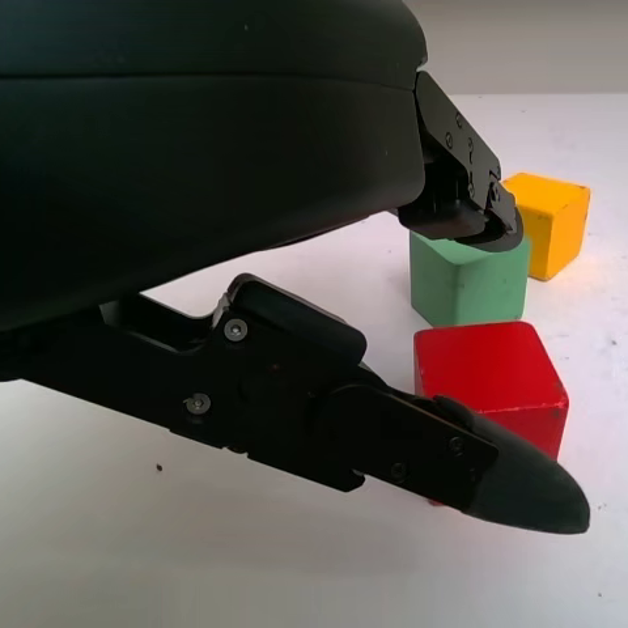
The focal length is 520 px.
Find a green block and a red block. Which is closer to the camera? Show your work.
Green block: pixel (463, 284), depth ≈ 24.1 cm
Red block: pixel (495, 366), depth ≈ 18.0 cm
Comparison: 18.0 < 24.1
Answer: red block
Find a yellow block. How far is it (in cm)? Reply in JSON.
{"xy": [554, 206], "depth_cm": 28.4}
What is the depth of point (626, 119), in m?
0.54
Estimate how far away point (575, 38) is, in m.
0.57
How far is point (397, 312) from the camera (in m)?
0.30
